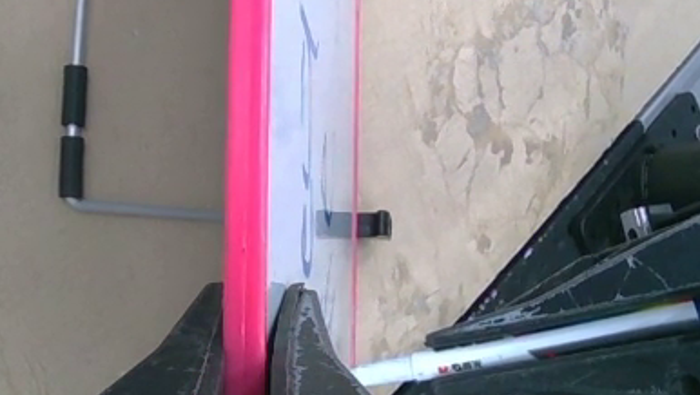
Check: the surface at <236, 214> nearer than 5cm to camera?
No.
How far away does the surface at <421, 66> sit from the point where this was shot? A rough figure will do.
47cm.
Work out how far the surface at <421, 66> is from the surface at <86, 20>. A rough figure will do.
21cm.
Is the surface at <86, 20> located more distant from the camera compared to the surface at <365, 174>?
No.
Where along the depth axis is the surface at <287, 332>, counting from the camera? A rough figure will do.
12cm.
How far is the surface at <151, 267> from where the picture was taken? A rough figure will do.
35cm.
What's the distance to the surface at <87, 336> from the camera position? A rough figure will do.
33cm.
Judging from the image, how far is the surface at <365, 174> from the surface at <151, 267>? A rough figure will do.
14cm.
